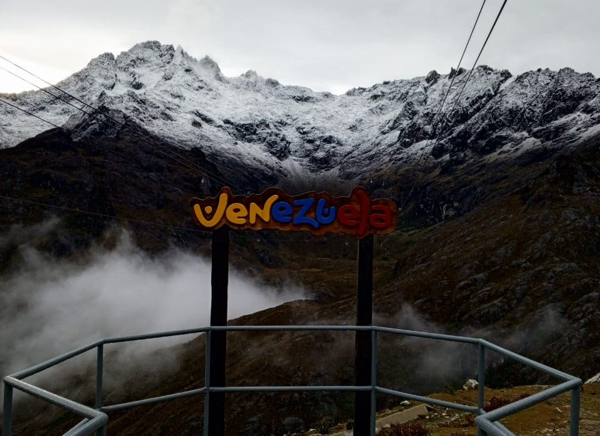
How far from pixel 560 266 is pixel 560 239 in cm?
707

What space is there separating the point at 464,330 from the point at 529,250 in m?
17.8

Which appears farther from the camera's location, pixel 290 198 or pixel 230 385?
pixel 230 385

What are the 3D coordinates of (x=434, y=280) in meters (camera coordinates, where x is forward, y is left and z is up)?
(72.56, -19.43, -9.02)

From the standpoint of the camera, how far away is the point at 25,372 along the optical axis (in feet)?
16.3

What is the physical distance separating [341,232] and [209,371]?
5.99 meters

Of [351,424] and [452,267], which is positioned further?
[452,267]

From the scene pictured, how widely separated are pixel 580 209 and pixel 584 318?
1162 inches

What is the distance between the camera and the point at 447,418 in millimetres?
13922

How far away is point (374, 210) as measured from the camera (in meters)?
13.5

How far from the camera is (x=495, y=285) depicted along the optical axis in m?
62.5

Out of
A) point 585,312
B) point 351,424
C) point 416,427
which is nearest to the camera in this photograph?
point 416,427

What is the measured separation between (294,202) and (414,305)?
180 feet

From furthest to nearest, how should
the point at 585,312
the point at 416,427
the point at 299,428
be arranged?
the point at 585,312 → the point at 299,428 → the point at 416,427

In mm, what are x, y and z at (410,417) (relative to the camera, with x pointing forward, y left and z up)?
(14453, -3203, -5766)

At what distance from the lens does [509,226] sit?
77.4 m

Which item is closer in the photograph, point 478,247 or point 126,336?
point 126,336

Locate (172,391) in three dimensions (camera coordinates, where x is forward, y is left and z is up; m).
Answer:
(67.25, 17.09, -23.39)

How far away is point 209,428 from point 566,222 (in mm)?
68648

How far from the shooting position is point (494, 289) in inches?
2395

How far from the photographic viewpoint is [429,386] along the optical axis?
1688 inches

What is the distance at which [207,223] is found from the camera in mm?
13641

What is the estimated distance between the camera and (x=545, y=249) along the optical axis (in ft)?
209
